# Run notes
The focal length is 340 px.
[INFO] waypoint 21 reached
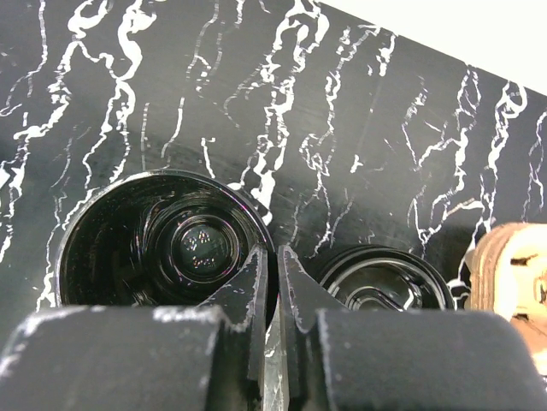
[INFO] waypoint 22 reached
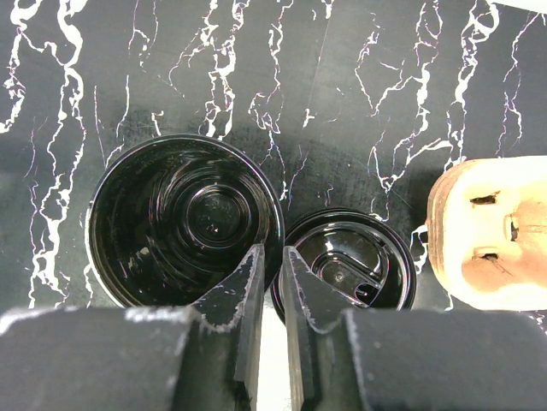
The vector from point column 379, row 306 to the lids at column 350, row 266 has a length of 3.2 centimeters.
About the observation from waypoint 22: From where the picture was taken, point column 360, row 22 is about 28.7 centimeters away.
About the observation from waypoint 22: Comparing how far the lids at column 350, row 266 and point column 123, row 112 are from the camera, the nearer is the lids at column 350, row 266.
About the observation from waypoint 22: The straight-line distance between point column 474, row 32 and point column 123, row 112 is 31.3 centimeters.
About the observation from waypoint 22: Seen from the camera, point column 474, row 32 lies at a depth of 28.7 centimeters.
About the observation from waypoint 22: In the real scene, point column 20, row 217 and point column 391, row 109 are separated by 34.2 centimeters, point to point.
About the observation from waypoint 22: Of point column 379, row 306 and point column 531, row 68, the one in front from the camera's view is point column 379, row 306.
